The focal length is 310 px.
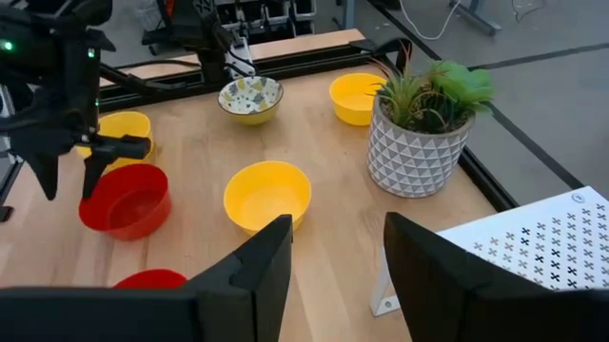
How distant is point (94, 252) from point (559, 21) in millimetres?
3563

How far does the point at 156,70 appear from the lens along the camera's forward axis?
71.2 centimetres

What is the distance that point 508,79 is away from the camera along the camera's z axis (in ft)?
6.843

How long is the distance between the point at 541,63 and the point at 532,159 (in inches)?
41.45

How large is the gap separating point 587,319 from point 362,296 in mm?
355

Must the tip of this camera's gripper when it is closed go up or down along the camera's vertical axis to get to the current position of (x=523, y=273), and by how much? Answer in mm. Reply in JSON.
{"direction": "down", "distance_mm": 61}

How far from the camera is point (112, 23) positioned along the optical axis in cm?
269.9

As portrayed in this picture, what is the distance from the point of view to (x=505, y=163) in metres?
1.596

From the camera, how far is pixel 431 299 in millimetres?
73

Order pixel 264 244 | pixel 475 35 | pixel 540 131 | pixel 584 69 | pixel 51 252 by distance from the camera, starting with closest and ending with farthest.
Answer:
pixel 264 244
pixel 51 252
pixel 540 131
pixel 584 69
pixel 475 35

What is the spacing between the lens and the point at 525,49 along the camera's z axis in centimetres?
232.7

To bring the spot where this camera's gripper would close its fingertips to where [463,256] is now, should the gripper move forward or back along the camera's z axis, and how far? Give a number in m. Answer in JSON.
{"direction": "back", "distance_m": 0.037}

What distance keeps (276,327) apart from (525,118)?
7.262 ft

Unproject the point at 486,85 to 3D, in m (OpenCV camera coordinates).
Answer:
(0.220, -0.105, 0.370)

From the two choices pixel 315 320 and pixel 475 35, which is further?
pixel 475 35

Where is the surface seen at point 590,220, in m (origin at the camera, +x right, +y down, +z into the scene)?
(0.250, 0.043, 0.268)

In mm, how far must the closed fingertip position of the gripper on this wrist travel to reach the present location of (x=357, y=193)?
364

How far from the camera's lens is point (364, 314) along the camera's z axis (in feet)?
1.157

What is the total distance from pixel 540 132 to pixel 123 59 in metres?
2.801

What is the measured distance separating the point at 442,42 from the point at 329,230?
8.383ft

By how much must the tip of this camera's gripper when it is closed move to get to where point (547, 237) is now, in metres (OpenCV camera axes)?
(0.196, 0.037, 0.151)

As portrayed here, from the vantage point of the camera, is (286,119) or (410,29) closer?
(286,119)

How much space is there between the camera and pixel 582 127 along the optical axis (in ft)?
5.726

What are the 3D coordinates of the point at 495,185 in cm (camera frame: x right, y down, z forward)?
(27.5, 1.9, 44.3)

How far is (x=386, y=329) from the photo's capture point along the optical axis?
34.1 centimetres

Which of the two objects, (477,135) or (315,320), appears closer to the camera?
(315,320)

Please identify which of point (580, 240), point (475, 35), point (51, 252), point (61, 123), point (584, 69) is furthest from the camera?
point (475, 35)
